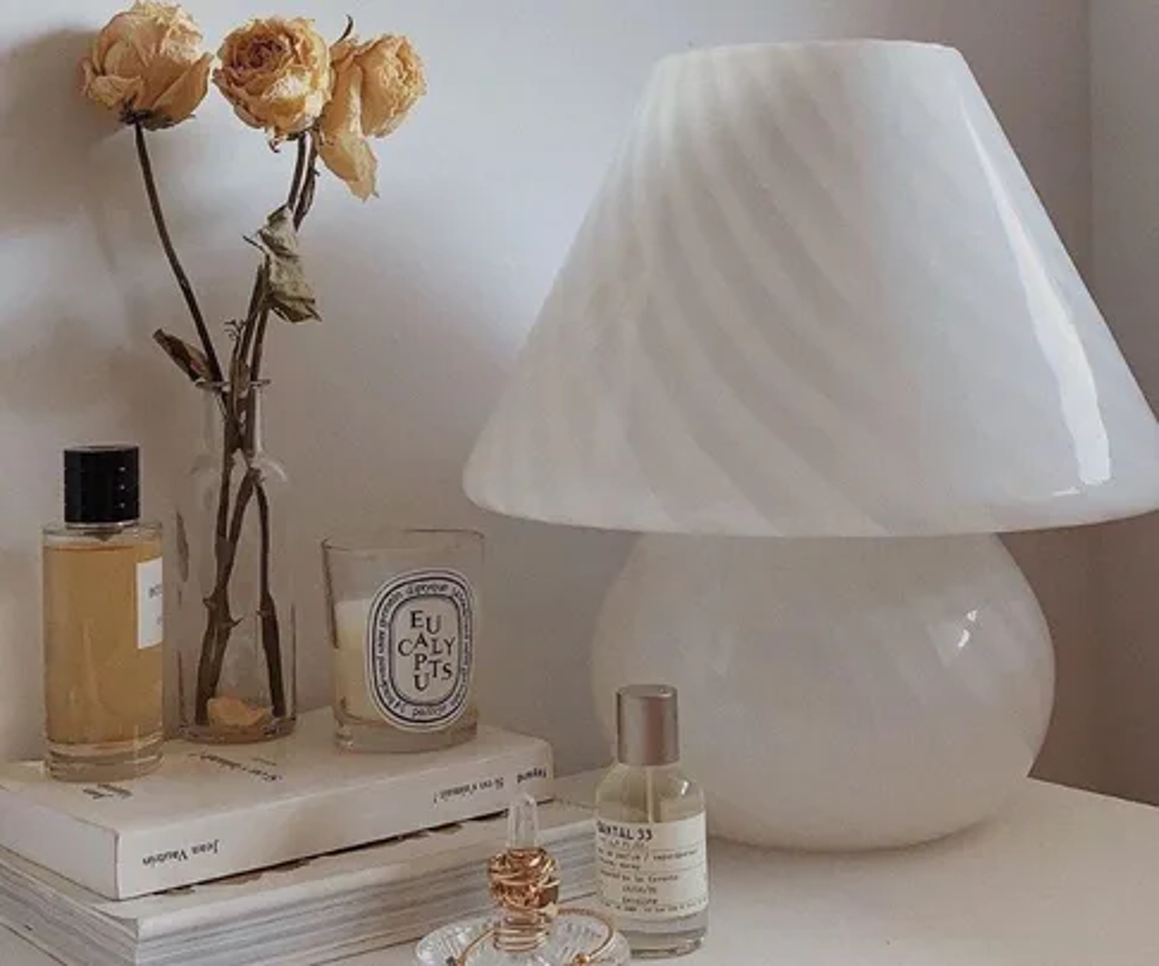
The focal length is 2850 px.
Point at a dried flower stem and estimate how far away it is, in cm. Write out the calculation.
Position in the image: (249, 483)
Edge pixels: (206, 721), (301, 139)
Span in the image = sqrt((301 - 206)^2 + (721 - 139)^2) = 590 px
Actual span ≈ 26.9 cm
Depth = focal length * actual span / span in the image = 2850 * 26.9 / 590 = 129.9 cm
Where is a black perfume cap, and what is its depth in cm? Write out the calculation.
Position in the image: (101, 485)
Edge pixels: (65, 518), (139, 451)
Span in the image = sqrt((139 - 65)^2 + (518 - 451)^2) = 100 px
Actual span ≈ 4.3 cm
Depth = focal length * actual span / span in the image = 2850 * 4.3 / 100 = 122.5 cm
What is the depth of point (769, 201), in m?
1.250
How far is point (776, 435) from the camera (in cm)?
121.0
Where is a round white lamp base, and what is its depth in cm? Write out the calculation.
Position in the image: (838, 680)
Edge pixels: (599, 638), (1048, 719)
Span in the image = sqrt((1048 - 599)^2 + (719 - 638)^2) = 456 px
Actual span ≈ 20.7 cm
Depth = focal length * actual span / span in the image = 2850 * 20.7 / 456 = 129.4 cm
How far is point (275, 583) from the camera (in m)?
1.321
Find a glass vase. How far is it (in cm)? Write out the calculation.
Position in the image: (234, 580)
Edge pixels: (225, 385), (234, 742)
Span in the image = sqrt((234 - 225)^2 + (742 - 385)^2) = 357 px
Actual span ≈ 16.4 cm
Depth = focal length * actual span / span in the image = 2850 * 16.4 / 357 = 130.9 cm
